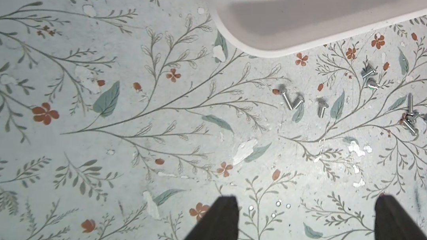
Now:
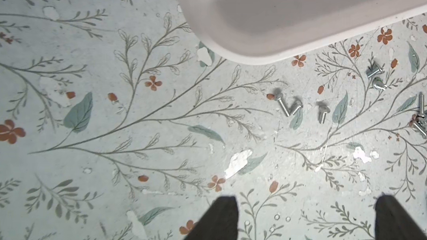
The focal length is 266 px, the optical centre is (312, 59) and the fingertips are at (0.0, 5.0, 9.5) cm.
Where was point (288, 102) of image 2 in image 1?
[292, 97]
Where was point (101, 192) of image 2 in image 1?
[121, 172]
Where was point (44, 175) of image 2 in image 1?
[72, 155]
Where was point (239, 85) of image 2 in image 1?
[248, 80]
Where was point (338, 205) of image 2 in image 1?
[334, 195]
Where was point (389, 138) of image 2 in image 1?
[381, 134]
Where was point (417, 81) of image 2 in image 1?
[406, 83]
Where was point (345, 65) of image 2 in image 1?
[342, 66]
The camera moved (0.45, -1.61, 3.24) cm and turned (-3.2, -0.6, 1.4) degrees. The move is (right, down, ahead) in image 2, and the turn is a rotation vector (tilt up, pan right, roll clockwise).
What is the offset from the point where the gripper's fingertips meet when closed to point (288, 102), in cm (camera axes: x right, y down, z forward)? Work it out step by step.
In image 1: (292, 97)
Lens distortion: small
With the camera's turn undone = (292, 97) rotated by (3.2, 0.6, -1.4) degrees = (296, 82)
Disparity in y = 82 - 102 = -20 px
Pixels from centre = 82 - 59 = 23 px
Depth = (focal length * move down - pixels from centre * move ahead) / disparity = (266 * (-1.61) - 23 * 3.24) / (-20) = (-428.26 - 74.52) / (-20) = -502.78 / (-20) = 25.1 cm
Right of the camera: about -2.2 cm
Down from the camera: about 3.8 cm
From the fingertips = (right, down, depth) - fingertips = (-2.2, 3.8, 25.1) - (0.0, 5.0, 9.5) = (-2.2, -1.2, 15.6) cm
If I closed now, would that point be between the fingertips? no
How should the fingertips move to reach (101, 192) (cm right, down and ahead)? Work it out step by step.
In image 1: (121, 172)
Lens distortion: small
With the camera's turn undone = (121, 172) rotated by (3.2, 0.6, -1.4) degrees = (132, 159)
Disparity in y = 159 - 192 = -33 px
Pixels from centre = 159 - 59 = 100 px
Depth = (focal length * move down - pixels from centre * move ahead) / disparity = (266 * (-1.61) - 100 * 3.24) / (-33) = (-428.26 - 324) / (-33) = -752.26 / (-33) = 22.8 cm
Right of the camera: about -18.1 cm
Down from the camera: about 10.6 cm
From the fingertips = (right, down, depth) - fingertips = (-18.1, 10.6, 22.8) - (0.0, 5.0, 9.5) = (-18.1, 5.6, 13.3) cm
If I closed now, would that point be between the fingertips? no
